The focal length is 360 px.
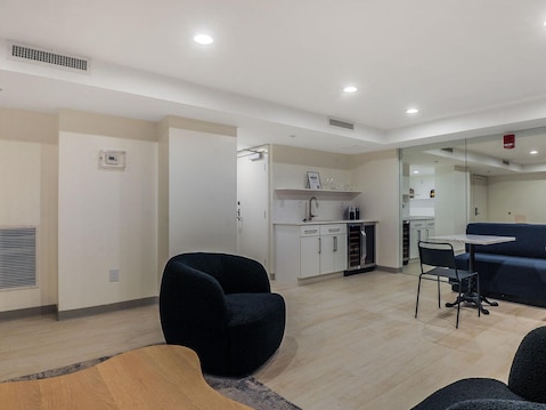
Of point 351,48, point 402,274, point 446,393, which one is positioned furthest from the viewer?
point 402,274

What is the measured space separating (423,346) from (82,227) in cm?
377

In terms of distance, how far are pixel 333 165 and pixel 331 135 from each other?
1.69m

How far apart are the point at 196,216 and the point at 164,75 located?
1.62 meters

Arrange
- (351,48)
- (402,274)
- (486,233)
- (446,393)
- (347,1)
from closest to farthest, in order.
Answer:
(446,393) < (347,1) < (351,48) < (486,233) < (402,274)

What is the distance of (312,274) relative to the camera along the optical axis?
5.69 meters

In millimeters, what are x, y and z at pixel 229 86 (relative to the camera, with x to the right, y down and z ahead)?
(-466, -1304, 3965)

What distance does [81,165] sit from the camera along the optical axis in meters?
4.17

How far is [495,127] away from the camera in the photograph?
469 centimetres

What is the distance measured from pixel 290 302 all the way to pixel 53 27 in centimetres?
369

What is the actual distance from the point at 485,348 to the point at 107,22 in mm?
3994

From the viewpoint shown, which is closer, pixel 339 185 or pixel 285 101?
pixel 285 101

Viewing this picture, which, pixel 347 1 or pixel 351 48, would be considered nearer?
pixel 347 1

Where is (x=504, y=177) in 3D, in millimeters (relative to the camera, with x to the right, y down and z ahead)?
(3544, -419, 5233)

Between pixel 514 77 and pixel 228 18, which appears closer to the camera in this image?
pixel 228 18

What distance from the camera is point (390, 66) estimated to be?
3377mm

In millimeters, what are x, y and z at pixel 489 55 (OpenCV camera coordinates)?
(1927, -1326, 3052)

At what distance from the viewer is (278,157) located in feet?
20.3

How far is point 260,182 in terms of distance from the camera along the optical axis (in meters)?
6.20

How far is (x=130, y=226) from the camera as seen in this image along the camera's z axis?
4.47 m

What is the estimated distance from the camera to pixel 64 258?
405cm

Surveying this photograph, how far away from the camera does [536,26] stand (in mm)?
2560

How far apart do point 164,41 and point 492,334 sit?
3.98 metres
